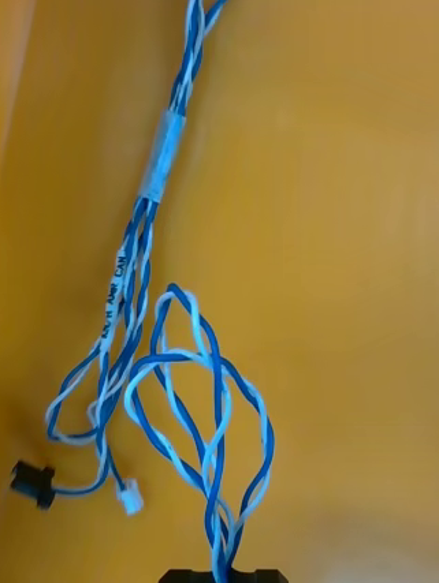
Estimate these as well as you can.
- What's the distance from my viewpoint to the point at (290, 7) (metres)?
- 0.122 m
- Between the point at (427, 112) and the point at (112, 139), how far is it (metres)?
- 0.072 m
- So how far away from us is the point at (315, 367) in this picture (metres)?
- 0.136 m
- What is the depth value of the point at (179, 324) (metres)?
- 0.134 m
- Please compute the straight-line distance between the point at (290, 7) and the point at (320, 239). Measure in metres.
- 0.052 m
